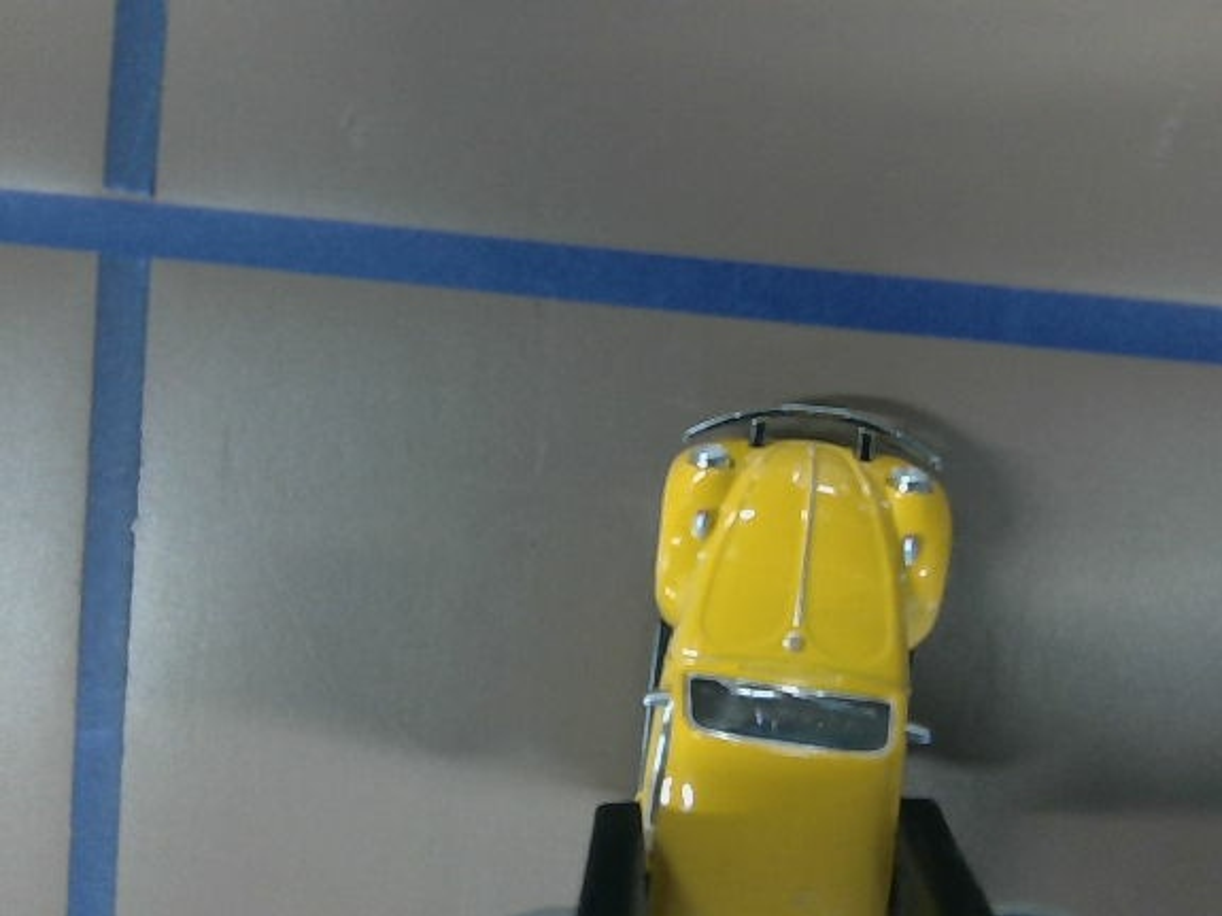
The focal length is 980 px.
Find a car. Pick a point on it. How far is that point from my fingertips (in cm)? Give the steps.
Where the fingertips would meet: at (761, 866), depth ≈ 16.0 cm
Car: at (804, 540), depth ≈ 14.8 cm
Forward = object depth − fingertip depth = 14.8 − 16.0 = -1.2 cm
Right of the fingertips ≈ 0.5 cm
Down from the fingertips ≈ -5.4 cm
Distance = √(forward² + right² + down²) = √((-1.2)² + 0.5² + (-5.4)²) = 5.6 cm
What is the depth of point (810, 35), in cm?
17.5
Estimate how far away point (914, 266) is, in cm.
17.7
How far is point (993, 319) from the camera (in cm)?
17.6
